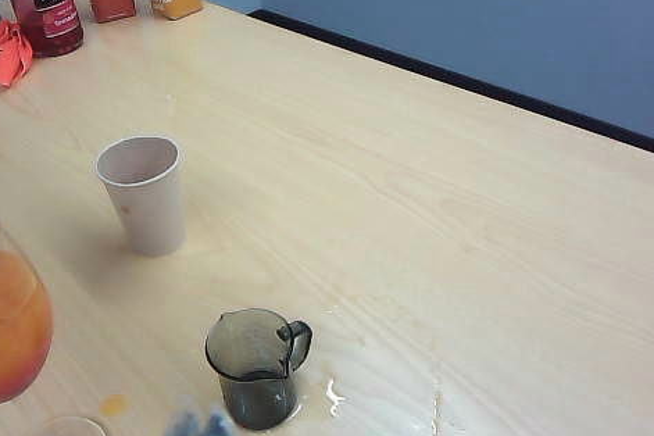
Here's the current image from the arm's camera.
the off-white paper cup breadth (centimeters): 5.9
max dimension of the off-white paper cup (centimeters): 10.6
